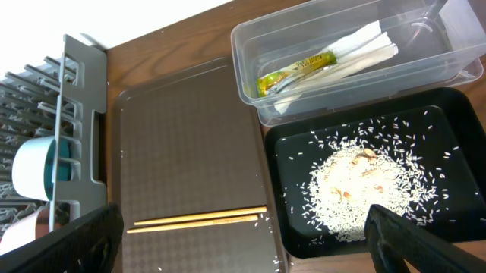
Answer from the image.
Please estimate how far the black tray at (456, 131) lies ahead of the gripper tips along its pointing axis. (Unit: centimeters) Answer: 23.8 centimeters
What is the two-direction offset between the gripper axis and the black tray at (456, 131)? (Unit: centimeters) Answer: 29.6 centimeters to the right, then 6.4 centimeters down
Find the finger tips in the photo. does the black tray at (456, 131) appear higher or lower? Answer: higher
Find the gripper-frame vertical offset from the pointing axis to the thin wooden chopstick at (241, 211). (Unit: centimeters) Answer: 20.2 centimeters down
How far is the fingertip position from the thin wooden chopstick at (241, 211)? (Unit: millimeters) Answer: 308 millimeters
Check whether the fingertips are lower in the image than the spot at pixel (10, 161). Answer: yes
